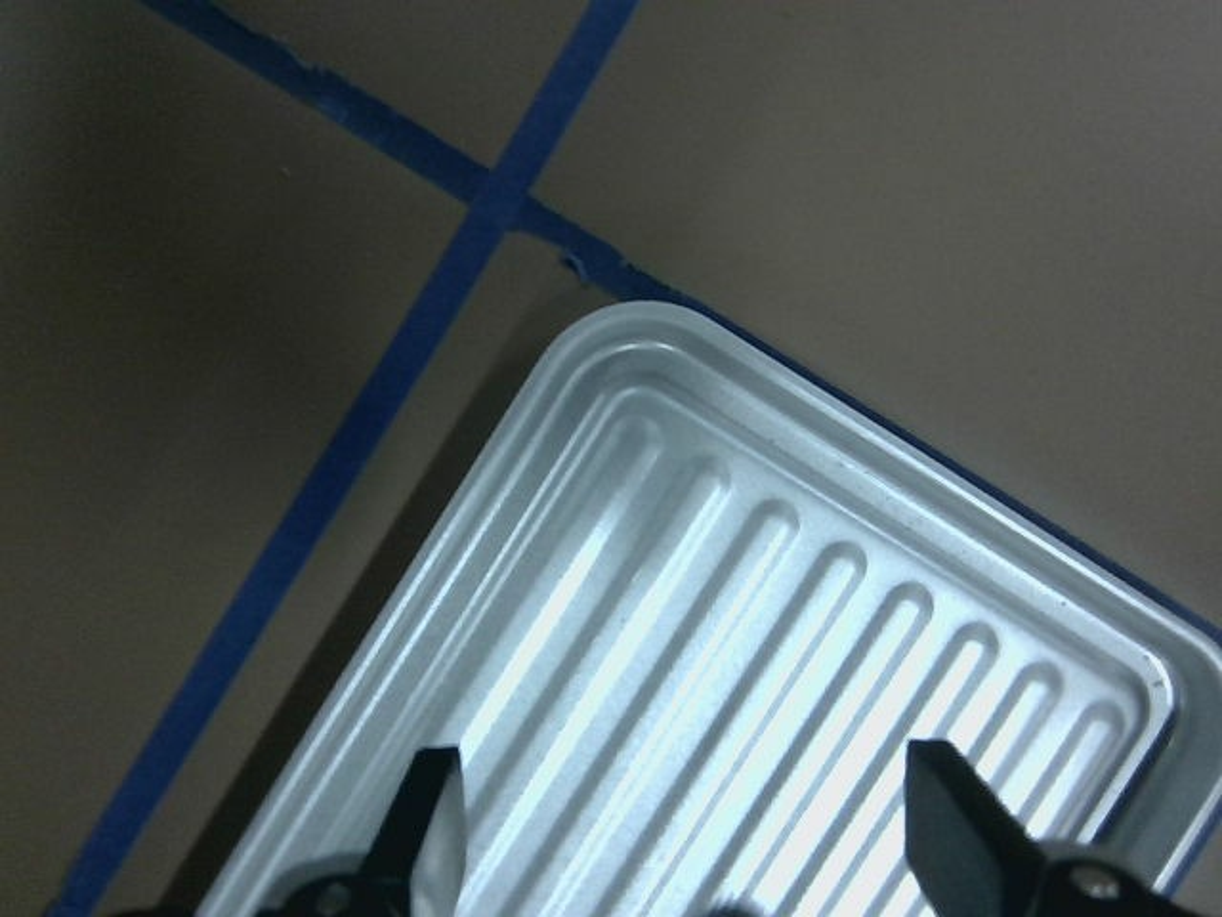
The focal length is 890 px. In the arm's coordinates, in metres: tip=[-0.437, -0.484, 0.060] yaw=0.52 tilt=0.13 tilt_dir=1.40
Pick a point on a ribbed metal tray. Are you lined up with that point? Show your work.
Ribbed metal tray: pixel (694, 597)
Spot straight below the gripper: (645, 691)
Offset right in the image ≈ 0.012 m
Offset up in the image ≈ 0.023 m
Image right, in the arm's axes = (cos(yaw), sin(yaw)) = (cos(0.52), sin(0.52)) = (0.868, 0.497)
Image up, in the arm's axes = (-sin(yaw), cos(yaw)) = (-0.497, 0.868)
Move = offset right × image right + offset up × image up = 0.012 × (0.868, 0.497) + 0.023 × (-0.497, 0.868) = (-0.001, 0.026) m
Target = tip + move = (-0.437, -0.484) + (-0.001, 0.026) = (-0.438, -0.458) m
Length of the move = √((-0.001)² + 0.026²) = 0.026 m
Lined up (within 0.02 m)? 0.026 ≥ 0.02, so no
